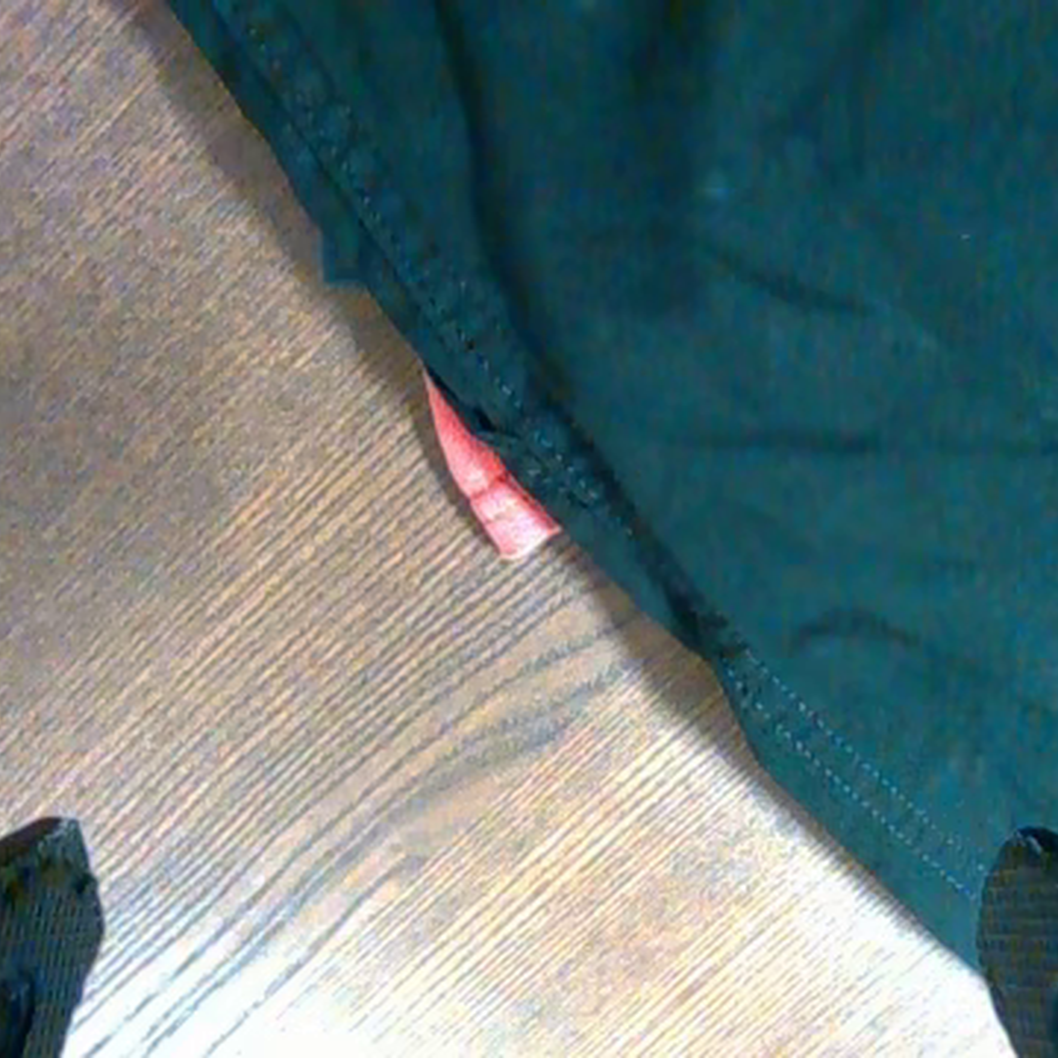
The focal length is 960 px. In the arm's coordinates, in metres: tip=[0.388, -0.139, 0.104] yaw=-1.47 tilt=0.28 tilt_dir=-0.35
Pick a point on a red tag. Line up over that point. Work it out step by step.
Red tag: pixel (492, 486)
Spot straight below the gripper: (476, 594)
Gap right in the image ~ 0.004 m
Gap up in the image ~ 0.025 m
Image right, in the arm's axes = (cos(yaw), sin(yaw)) = (cos(-1.47), sin(-1.47)) = (0.101, -0.995)
Image up, in the arm's axes = (-sin(yaw), cos(yaw)) = (0.995, 0.101)
Move = gap right * image right + gap up * image up = 0.004 * (0.101, -0.995) + 0.025 * (0.995, 0.101) = (0.025, -0.001) m
Goal = tip + move = (0.388, -0.139) + (0.025, -0.001) = (0.413, -0.140) m
Distance to move = sqrt(0.025**2 + (-0.001)**2) = 0.025 m
Lined up before moving (within 0.02 m)? 0.025 >= 0.02, so no
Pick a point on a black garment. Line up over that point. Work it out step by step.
Black garment: pixel (1018, 354)
Spot straight below the gripper: (476, 594)
Gap right in the image ~ 0.119 m
Gap up in the image ~ 0.051 m
Image right, in the arm's axes = (cos(yaw), sin(yaw)) = (cos(-1.47), sin(-1.47)) = (0.101, -0.995)
Image up, in the arm's axes = (-sin(yaw), cos(yaw)) = (0.995, 0.101)
Move = gap right * image right + gap up * image up = 0.119 * (0.101, -0.995) + 0.051 * (0.995, 0.101) = (0.063, -0.113) m
Goal = tip + move = (0.388, -0.139) + (0.063, -0.113) = (0.451, -0.252) m
Distance to move = sqrt(0.063**2 + (-0.113)**2) = 0.129 m
Lined up before moving (within 0.02 m)? 0.129 >= 0.02, so no
